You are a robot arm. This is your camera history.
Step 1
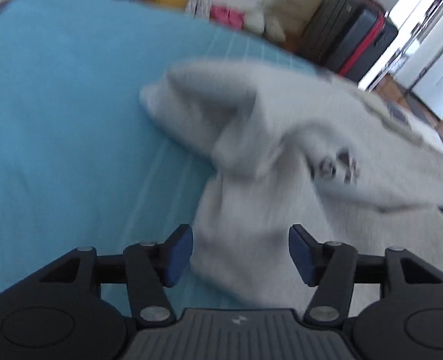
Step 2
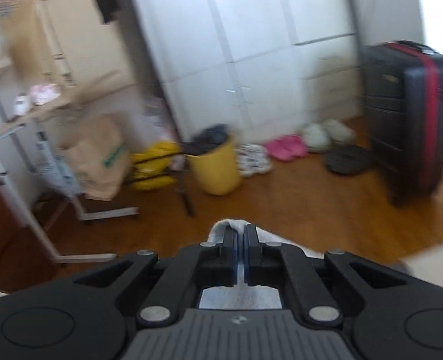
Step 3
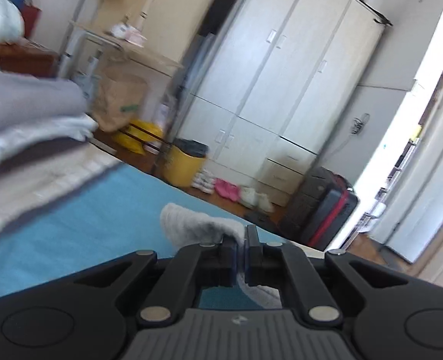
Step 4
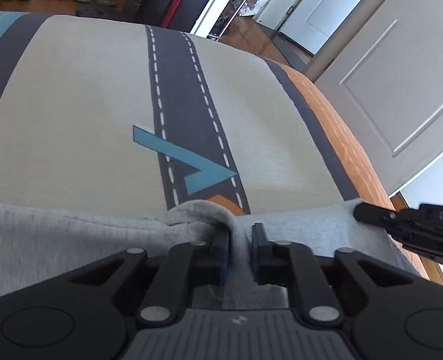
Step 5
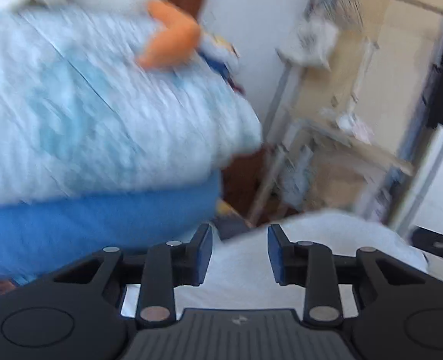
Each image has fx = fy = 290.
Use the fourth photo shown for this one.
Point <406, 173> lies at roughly 44.8 inches from the camera.
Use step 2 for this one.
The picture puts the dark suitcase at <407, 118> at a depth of 27.2 inches.
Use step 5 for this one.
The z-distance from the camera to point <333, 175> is 53.0 inches.
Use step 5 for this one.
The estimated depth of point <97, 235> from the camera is 13.3 inches.
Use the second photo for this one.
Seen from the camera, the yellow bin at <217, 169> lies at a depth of 48.9 inches.
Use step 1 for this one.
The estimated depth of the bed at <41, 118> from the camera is 7.8 inches.
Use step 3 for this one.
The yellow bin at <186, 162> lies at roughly 66.9 inches from the camera.
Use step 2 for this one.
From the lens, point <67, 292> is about 2.6 inches away.
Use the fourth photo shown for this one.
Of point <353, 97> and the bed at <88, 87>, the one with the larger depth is point <353, 97>.
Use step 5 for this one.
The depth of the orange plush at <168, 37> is 12.0 inches.
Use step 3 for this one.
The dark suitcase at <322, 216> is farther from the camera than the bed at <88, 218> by 33.6 inches.
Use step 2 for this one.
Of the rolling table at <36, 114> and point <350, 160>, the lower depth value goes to the rolling table at <36, 114>.
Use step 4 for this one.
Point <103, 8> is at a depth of 43.6 inches.
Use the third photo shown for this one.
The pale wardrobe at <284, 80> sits 73.9 inches from the camera.
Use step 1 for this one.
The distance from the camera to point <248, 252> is 6.0 inches.
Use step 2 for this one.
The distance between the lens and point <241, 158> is 55.3 inches.
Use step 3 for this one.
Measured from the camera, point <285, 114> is 77.9 inches away.
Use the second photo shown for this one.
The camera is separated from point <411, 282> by 2.6 inches.
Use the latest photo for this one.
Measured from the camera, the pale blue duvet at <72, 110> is 9.5 inches away.
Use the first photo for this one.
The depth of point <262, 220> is 6.1 inches.
